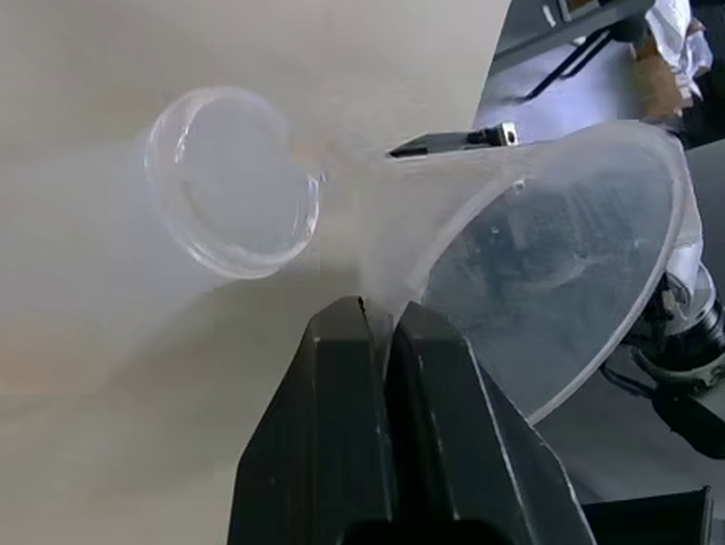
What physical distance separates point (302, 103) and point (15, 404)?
0.682ft

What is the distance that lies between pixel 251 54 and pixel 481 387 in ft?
0.95

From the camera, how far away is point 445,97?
1.481ft

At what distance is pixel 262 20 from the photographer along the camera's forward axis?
336 millimetres

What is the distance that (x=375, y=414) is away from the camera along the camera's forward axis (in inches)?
2.62

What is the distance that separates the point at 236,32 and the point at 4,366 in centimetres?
19.6

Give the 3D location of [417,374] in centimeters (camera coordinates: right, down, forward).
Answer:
(0.6, 1.1, 7.2)

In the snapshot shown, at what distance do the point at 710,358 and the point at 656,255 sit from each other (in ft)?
1.10

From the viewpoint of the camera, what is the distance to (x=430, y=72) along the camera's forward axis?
442 millimetres

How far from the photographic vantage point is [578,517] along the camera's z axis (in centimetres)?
6.2

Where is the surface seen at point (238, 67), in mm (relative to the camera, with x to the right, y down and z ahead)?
(-62, -101, 316)

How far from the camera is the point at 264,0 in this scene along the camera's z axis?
13.36 inches

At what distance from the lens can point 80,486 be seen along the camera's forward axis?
0.22m

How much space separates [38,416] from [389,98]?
274mm

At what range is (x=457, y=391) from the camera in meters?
0.07

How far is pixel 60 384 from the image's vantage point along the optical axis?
0.731 ft

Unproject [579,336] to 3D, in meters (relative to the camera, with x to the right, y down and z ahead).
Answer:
(0.043, 0.013, 0.133)

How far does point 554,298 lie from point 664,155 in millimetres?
36
